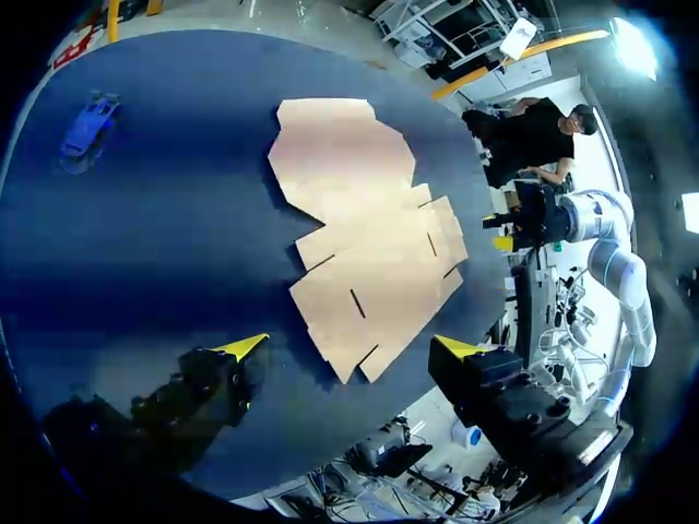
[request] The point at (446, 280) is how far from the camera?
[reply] About 0.415 m.
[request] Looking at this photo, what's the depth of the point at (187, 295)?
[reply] 0.176 m or so.
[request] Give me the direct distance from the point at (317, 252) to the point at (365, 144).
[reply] Roughly 0.192 m.
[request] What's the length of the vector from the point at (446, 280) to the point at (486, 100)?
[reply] The distance is about 4.518 m.
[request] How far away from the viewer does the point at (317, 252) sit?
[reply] About 0.264 m.
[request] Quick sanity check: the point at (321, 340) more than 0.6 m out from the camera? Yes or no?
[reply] no
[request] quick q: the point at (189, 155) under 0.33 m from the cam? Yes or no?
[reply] yes
